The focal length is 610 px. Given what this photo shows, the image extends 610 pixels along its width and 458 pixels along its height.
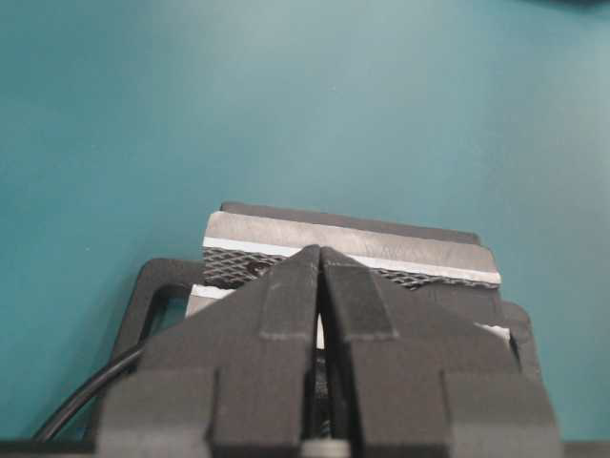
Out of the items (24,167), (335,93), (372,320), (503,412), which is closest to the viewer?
(503,412)

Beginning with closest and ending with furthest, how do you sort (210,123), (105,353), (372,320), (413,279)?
(372,320) < (413,279) < (105,353) < (210,123)

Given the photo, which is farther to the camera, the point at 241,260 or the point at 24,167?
the point at 24,167

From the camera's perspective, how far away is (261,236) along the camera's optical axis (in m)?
0.21

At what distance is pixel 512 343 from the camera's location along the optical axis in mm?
246

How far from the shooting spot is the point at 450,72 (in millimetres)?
394

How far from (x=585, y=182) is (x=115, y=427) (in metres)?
0.33

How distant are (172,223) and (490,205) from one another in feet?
0.53

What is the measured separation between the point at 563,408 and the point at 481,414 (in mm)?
199

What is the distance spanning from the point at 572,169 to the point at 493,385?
11.87 inches

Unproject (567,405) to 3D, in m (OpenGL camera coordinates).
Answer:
(0.110, -0.073, -0.245)

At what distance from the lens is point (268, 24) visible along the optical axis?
0.41 meters

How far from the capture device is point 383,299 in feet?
0.34

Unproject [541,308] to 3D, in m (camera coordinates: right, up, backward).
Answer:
(0.112, -0.038, -0.275)

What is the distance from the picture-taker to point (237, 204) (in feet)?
0.75

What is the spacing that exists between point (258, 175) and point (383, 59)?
0.14 meters

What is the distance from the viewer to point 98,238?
0.28m

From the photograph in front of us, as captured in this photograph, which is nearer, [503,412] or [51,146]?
[503,412]

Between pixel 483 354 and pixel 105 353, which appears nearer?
pixel 483 354

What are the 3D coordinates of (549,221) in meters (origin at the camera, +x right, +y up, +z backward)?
(0.131, 0.002, -0.313)

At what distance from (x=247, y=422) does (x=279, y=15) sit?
38.4 cm

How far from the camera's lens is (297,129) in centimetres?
34.1

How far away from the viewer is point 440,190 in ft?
1.05
